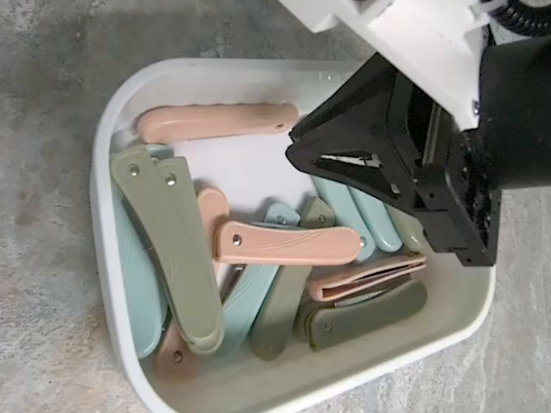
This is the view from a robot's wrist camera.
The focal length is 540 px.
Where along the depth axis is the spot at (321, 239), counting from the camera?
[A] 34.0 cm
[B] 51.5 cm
[A]

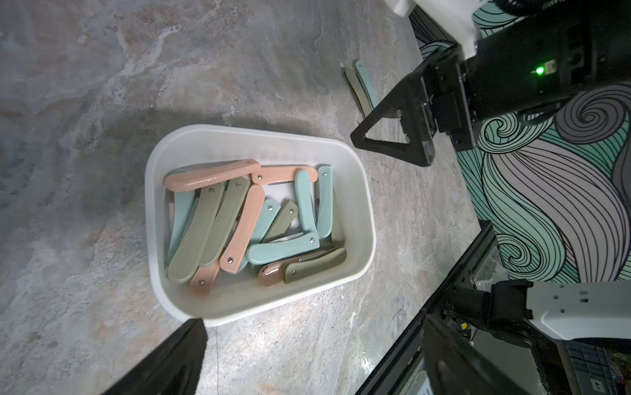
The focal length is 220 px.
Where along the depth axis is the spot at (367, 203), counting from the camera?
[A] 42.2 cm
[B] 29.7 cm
[B]

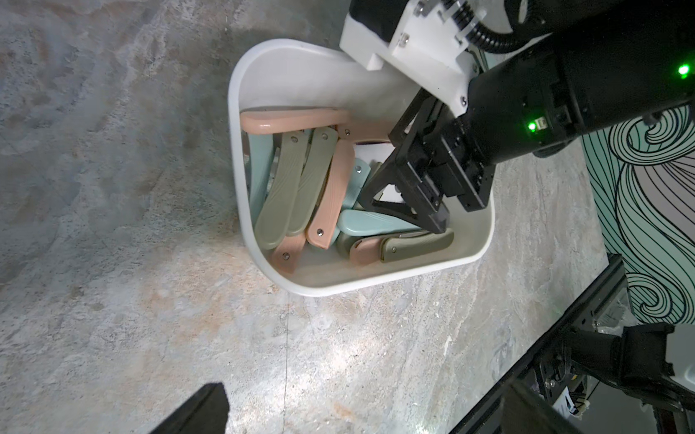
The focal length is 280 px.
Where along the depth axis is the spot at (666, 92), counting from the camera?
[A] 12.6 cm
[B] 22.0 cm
[A]

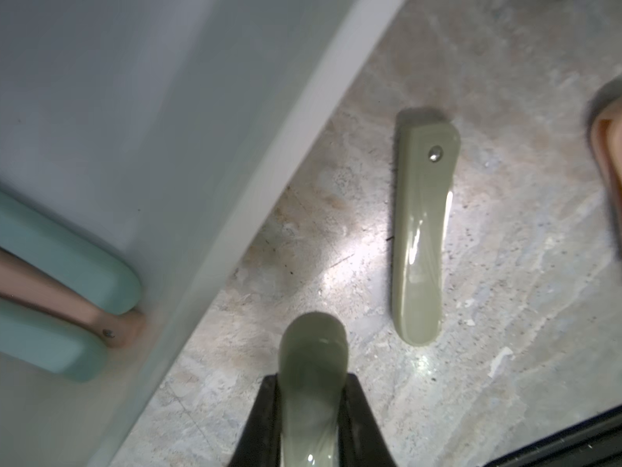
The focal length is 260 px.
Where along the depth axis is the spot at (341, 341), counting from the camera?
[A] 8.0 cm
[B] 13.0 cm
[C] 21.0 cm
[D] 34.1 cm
[A]

